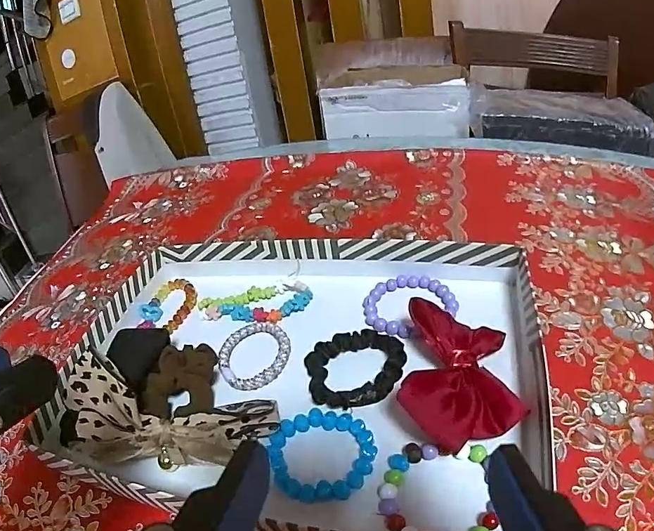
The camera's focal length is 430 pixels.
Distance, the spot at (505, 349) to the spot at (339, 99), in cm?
58 cm
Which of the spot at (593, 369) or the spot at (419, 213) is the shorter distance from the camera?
the spot at (593, 369)
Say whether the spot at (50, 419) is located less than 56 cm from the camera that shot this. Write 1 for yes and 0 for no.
1
